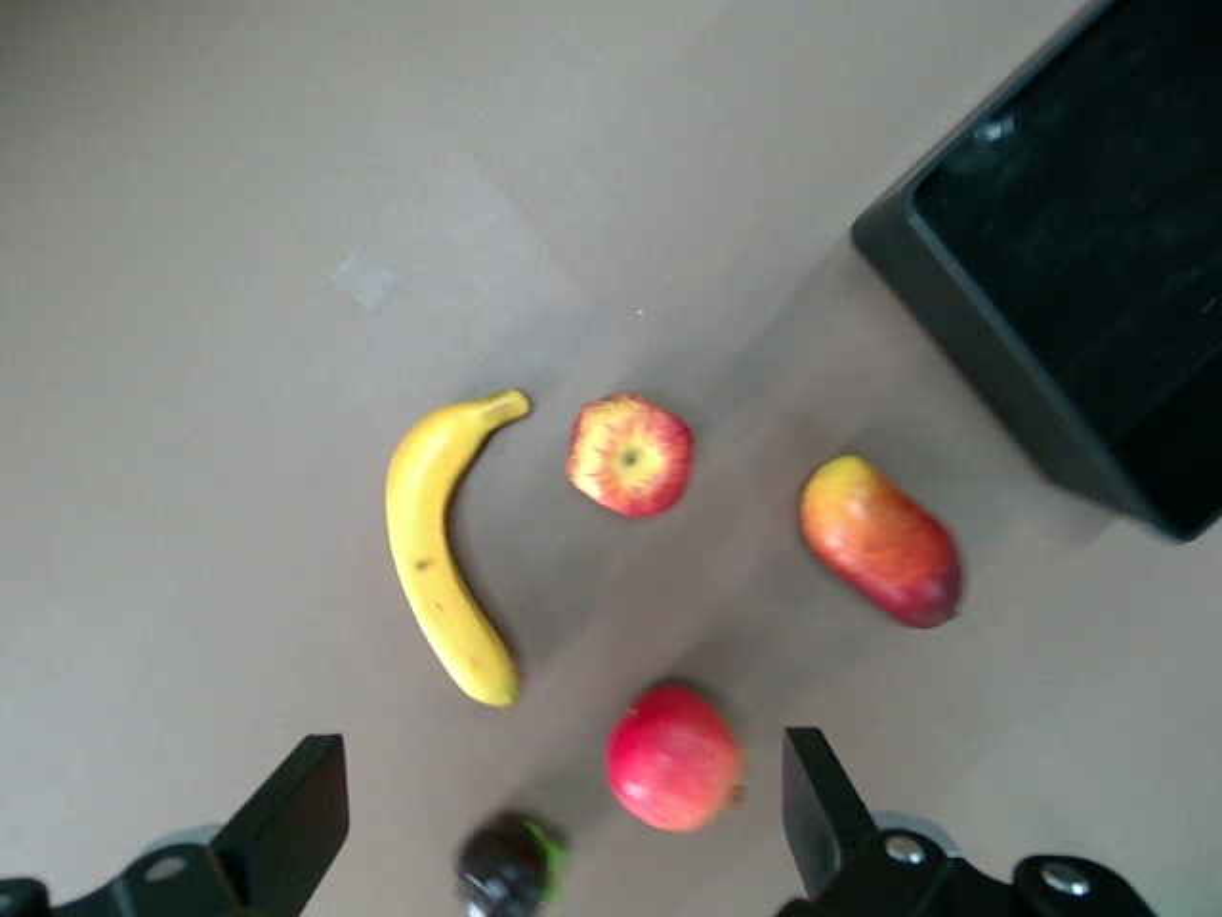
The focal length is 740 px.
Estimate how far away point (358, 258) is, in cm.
42.3
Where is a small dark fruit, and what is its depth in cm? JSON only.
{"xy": [506, 866], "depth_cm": 43.8}
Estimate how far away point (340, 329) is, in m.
0.428
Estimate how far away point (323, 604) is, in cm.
45.2
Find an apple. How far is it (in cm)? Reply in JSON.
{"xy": [629, 457], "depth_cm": 39.1}
